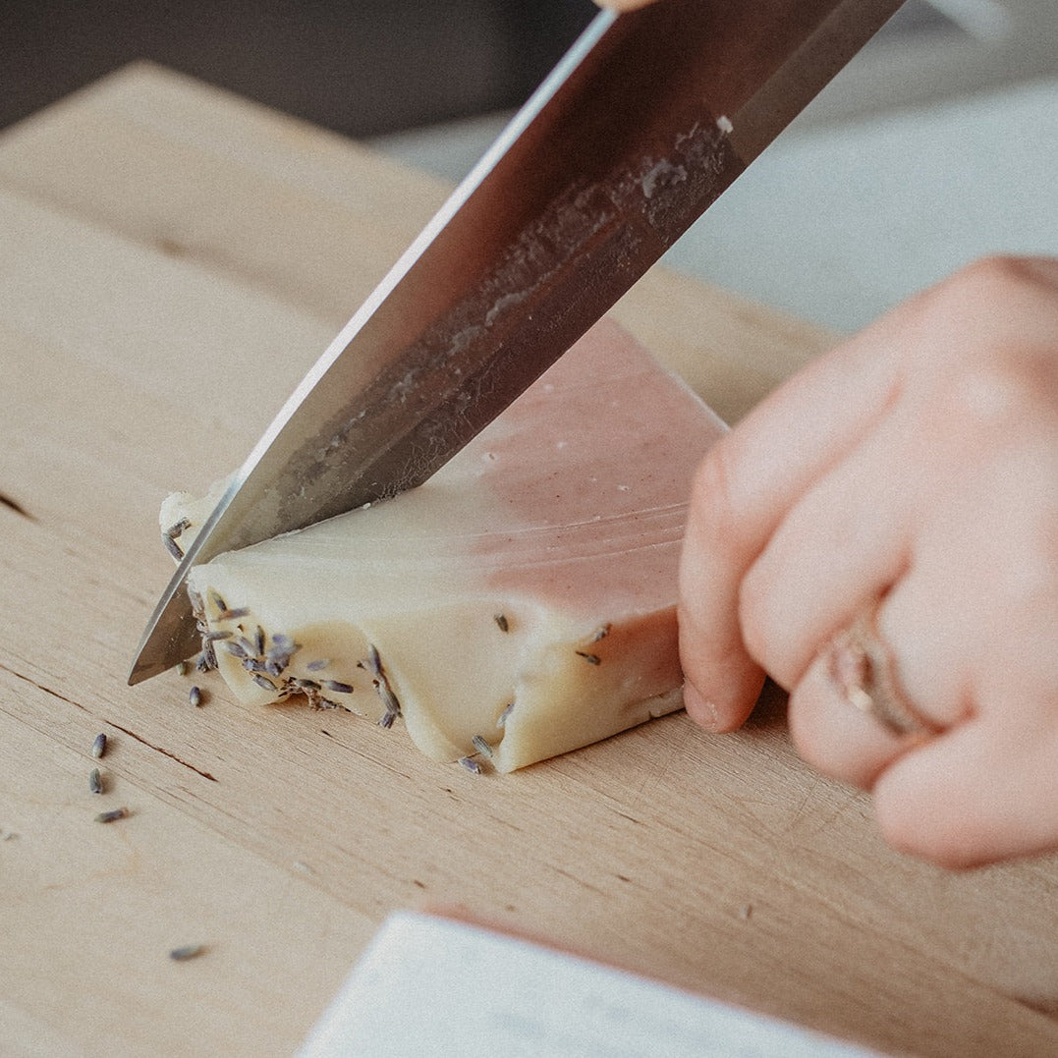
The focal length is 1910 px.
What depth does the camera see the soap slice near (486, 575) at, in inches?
Close to 12.2in.
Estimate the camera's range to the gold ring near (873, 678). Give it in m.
The gold ring near (873, 678) sits about 0.257m away.
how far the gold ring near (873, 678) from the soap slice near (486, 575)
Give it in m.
That's roughly 0.077m.
